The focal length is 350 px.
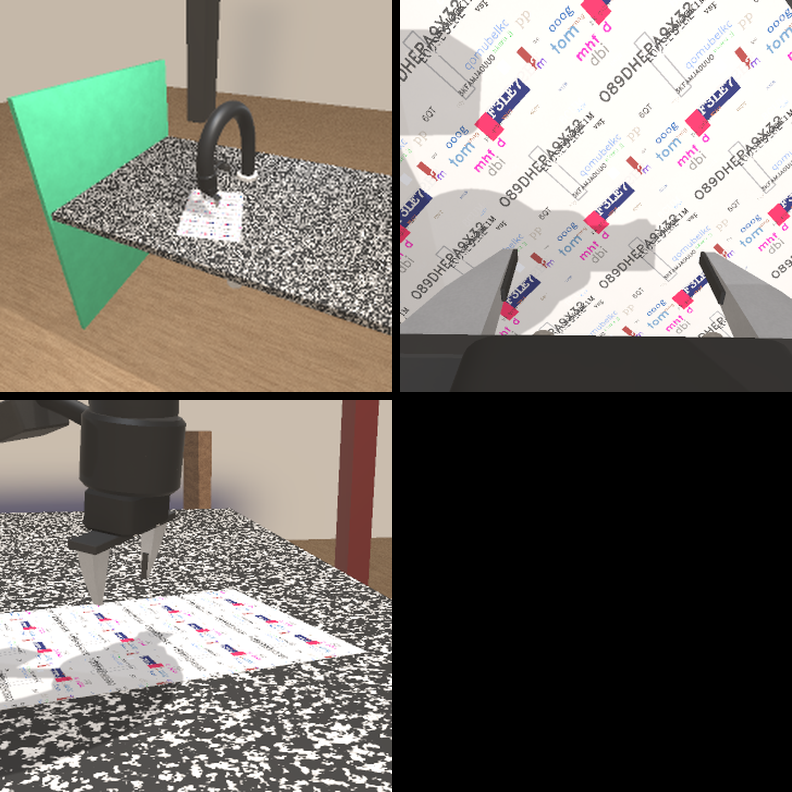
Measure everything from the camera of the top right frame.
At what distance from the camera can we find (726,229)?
166 millimetres

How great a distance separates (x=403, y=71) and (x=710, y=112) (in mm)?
122

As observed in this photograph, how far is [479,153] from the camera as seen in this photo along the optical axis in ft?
0.47

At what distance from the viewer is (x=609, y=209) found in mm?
157

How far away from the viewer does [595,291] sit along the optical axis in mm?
168

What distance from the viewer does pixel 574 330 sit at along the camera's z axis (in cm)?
17.4

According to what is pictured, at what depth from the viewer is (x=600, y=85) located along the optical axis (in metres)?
0.14

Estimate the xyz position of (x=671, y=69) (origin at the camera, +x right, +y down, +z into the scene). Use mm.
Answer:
(30, -50, 141)

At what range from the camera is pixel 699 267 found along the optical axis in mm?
171

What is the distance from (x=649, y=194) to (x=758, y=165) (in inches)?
1.98

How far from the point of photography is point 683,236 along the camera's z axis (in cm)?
16.5

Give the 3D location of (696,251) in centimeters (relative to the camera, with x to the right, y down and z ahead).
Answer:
(4.8, 2.6, 16.8)

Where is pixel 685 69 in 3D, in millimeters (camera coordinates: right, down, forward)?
(36, -51, 142)

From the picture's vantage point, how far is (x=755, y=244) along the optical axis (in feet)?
0.56
